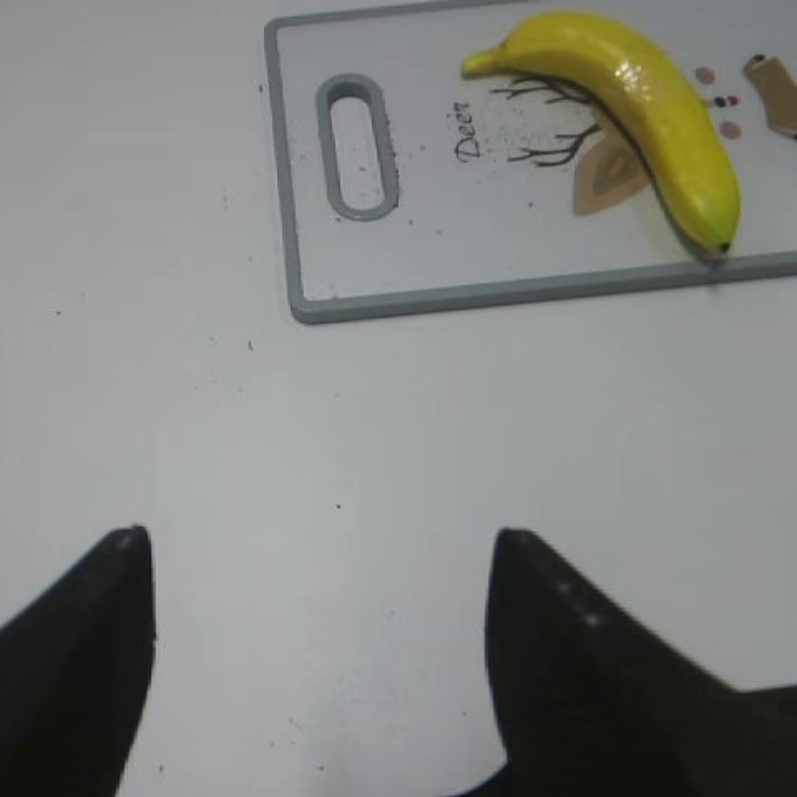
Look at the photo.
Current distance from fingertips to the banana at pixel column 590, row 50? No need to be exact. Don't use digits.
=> four hundred twenty-five millimetres
